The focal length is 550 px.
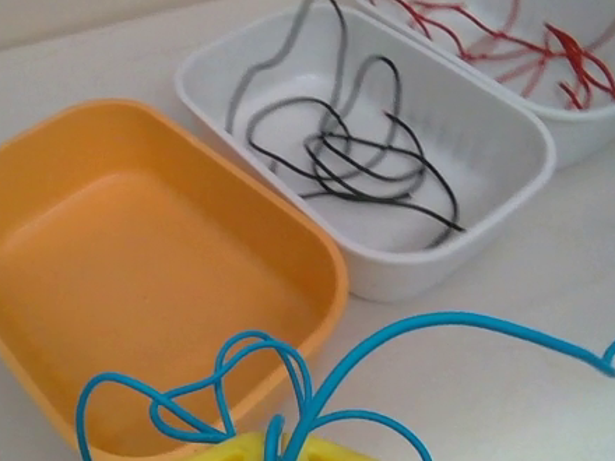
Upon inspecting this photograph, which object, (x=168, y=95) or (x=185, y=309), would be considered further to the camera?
(x=168, y=95)

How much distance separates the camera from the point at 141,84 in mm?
487

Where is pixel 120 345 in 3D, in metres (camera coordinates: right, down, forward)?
(-0.113, 0.069, 0.322)

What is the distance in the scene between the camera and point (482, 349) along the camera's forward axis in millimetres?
326

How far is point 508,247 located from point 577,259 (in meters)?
0.044

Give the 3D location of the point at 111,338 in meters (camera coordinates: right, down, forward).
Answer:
(-0.119, 0.066, 0.324)

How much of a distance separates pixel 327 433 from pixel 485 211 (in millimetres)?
190

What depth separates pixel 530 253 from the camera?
370 millimetres

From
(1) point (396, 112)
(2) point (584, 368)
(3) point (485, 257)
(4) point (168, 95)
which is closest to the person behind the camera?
(2) point (584, 368)

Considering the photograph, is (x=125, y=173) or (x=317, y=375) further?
(x=125, y=173)

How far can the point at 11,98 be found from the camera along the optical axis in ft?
1.567

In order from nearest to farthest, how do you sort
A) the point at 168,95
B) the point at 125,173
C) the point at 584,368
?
the point at 584,368, the point at 125,173, the point at 168,95

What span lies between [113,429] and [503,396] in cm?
21.6

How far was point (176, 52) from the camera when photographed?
0.516 metres

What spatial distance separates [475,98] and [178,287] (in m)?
0.235

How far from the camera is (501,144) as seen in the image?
0.380 metres

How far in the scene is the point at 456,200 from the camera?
0.396 metres

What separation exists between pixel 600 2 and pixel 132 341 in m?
0.439

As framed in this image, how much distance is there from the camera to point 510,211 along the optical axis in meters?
0.311

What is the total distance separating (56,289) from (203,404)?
12.9cm

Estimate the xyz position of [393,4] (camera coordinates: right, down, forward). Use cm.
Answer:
(7.8, -20.7, 51.9)

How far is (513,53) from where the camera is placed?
500mm

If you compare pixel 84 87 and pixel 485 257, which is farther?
pixel 84 87
